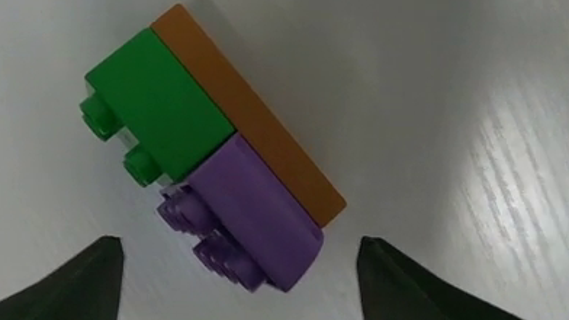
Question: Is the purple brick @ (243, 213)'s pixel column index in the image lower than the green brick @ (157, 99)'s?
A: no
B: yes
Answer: A

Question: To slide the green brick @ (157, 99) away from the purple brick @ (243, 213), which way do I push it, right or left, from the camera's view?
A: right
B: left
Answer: B

